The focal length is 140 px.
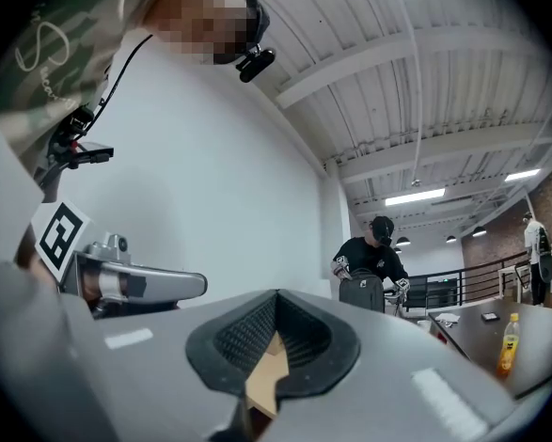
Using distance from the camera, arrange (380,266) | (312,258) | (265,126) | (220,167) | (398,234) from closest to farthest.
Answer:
(220,167) < (380,266) < (265,126) < (312,258) < (398,234)

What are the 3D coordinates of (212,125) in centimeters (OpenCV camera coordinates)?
(-40.6, -60.9, 76.3)

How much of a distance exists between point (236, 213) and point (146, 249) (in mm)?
503

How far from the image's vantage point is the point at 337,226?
180.1 centimetres

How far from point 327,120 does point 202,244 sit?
2.038 meters

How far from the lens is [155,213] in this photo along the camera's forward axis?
19.35 inches

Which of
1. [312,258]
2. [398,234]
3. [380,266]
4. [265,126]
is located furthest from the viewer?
[398,234]

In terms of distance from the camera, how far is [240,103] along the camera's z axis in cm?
99.1

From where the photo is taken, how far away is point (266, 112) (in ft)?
4.046

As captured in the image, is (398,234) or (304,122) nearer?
(304,122)

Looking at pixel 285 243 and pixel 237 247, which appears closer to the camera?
pixel 237 247

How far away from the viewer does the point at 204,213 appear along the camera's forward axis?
0.672 m

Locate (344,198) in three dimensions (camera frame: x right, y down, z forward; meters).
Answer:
(1.150, -0.373, 2.232)

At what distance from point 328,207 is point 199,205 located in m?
1.743

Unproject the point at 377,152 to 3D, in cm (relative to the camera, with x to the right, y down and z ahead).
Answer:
(165.9, -112.3, 190.8)

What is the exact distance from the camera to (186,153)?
0.626 meters

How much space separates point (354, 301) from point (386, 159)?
2.155 m

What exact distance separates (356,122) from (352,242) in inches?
63.74

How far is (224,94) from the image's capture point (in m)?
0.866

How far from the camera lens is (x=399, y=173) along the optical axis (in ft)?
7.444

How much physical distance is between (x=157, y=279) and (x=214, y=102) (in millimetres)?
1177

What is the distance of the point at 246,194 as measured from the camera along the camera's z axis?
914mm
